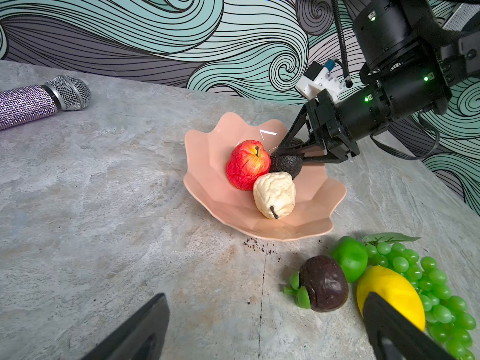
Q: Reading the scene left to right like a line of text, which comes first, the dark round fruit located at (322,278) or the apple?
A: the apple
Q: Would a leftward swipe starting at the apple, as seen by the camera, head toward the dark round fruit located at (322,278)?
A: no
